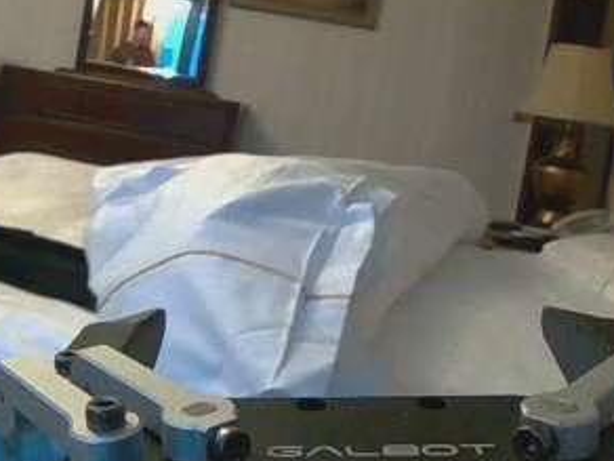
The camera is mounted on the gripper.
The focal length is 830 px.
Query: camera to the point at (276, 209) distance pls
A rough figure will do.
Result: 0.9 m
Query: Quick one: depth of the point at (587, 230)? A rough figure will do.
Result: 2.9 m
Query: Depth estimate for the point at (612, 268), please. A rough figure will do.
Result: 2.1 m
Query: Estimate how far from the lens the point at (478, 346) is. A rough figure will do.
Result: 1.4 m
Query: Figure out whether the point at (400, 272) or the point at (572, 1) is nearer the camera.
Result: the point at (400, 272)
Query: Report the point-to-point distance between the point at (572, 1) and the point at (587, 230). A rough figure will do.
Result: 1.8 m
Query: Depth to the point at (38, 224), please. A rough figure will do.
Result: 1.5 m
